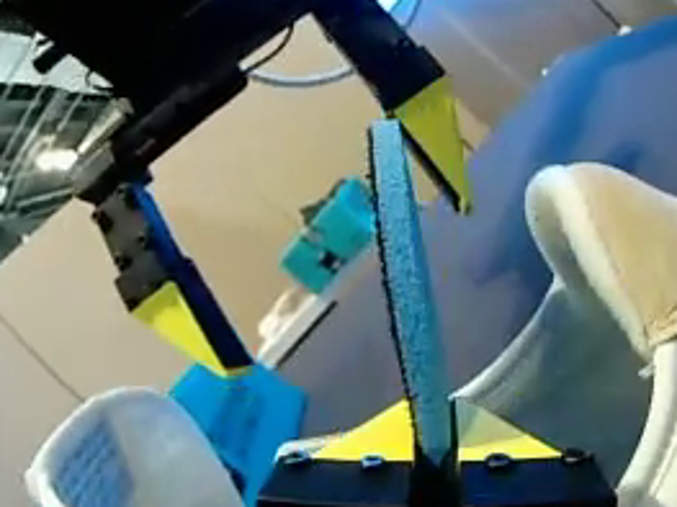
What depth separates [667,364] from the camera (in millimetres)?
77

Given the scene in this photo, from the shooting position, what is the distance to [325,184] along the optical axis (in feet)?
7.89

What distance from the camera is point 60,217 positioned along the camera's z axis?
252.7 cm

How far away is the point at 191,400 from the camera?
0.51 meters

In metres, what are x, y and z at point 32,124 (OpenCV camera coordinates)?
(-4.404, -1.634, 6.680)

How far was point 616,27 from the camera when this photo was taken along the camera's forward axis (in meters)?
1.79

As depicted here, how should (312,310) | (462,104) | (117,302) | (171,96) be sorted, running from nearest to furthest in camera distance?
(171,96) < (312,310) < (462,104) < (117,302)

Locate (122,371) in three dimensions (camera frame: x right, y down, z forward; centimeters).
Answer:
(-102.7, 56.5, 238.6)

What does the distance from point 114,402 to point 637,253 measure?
11.8cm

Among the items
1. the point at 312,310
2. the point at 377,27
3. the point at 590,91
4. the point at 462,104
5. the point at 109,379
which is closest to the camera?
the point at 377,27

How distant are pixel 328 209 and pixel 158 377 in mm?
1398

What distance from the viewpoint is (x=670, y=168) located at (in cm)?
30.1

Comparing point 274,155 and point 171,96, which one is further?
point 274,155

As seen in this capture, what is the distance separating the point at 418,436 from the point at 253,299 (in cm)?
264.4

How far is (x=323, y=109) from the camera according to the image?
7.502 feet

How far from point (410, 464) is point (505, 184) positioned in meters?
0.57

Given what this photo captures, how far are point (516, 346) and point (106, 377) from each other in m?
2.52

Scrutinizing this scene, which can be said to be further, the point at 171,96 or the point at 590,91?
the point at 590,91

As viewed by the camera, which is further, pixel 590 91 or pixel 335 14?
pixel 590 91

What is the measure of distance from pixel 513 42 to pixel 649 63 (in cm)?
162.7

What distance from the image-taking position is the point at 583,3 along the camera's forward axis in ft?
5.88

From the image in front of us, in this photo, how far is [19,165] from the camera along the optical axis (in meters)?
6.83

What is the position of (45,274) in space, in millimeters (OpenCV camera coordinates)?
(-1429, 133, 2369)
